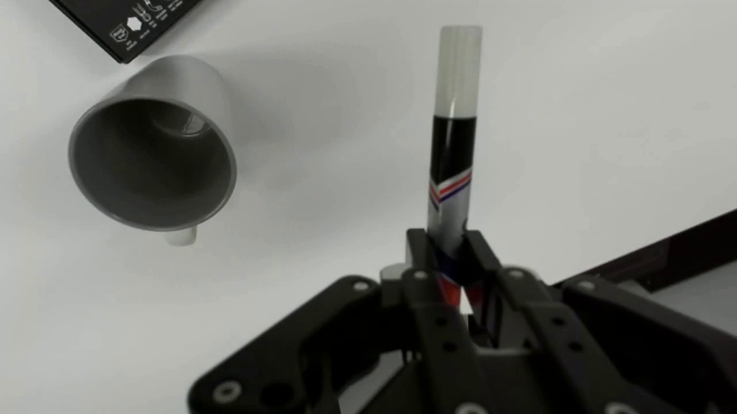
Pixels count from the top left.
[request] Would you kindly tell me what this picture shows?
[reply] It shows a black gripper holding a slim, striped pen-like object over a white surface, with a grey mug and part of a black box nearby.
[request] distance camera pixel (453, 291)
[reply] 16.2 centimeters
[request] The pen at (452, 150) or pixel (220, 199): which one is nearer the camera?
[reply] the pen at (452, 150)
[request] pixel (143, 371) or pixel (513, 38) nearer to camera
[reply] pixel (513, 38)
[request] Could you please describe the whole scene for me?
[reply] A black robotic gripper is holding a pen-like item with a pale end, a black band and red and blue stripes above a white surface. A grey mug lies on its side on the left, and the corner of a black box with white markings shows at the top left. A dark edge runs along the lower right of the surface.
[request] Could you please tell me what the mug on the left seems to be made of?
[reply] It seems to be made of a smooth, hard material, possibly ceramic or plastic.
